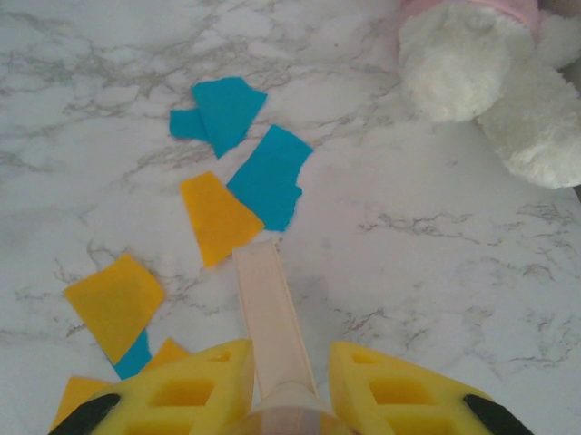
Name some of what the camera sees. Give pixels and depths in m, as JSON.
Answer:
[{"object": "paper scraps", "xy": [267, 177], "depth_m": 0.301}]

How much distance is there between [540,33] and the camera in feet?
1.02

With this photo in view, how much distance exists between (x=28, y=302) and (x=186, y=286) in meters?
0.11

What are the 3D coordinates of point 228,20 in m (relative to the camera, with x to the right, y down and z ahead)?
(-0.064, -0.208, 0.369)

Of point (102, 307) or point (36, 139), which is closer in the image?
point (102, 307)

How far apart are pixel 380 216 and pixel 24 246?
0.28 meters

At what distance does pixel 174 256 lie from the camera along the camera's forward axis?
271 mm

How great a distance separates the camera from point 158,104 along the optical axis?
0.32m

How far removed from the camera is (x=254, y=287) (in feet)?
0.51

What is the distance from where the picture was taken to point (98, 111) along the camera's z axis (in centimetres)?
31.6

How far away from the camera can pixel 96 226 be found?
27.6 cm

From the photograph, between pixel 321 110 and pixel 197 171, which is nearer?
pixel 197 171

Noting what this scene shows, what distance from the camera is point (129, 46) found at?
0.35 metres

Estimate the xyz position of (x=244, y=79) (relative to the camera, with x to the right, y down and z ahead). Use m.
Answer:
(-0.044, -0.135, 0.340)

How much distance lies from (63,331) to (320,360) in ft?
0.59

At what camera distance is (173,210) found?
0.28m

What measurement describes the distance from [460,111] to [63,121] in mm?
317

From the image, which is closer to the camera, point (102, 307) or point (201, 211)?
point (102, 307)
